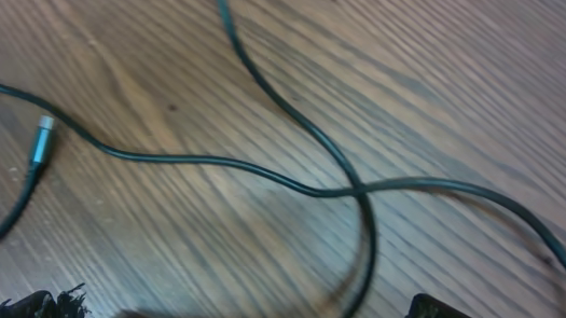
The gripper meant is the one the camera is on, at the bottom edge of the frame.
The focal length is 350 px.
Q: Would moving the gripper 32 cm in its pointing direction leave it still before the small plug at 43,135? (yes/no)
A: no
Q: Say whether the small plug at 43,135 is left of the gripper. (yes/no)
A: yes
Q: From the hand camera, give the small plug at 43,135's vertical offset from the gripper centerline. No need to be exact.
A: up 1 cm
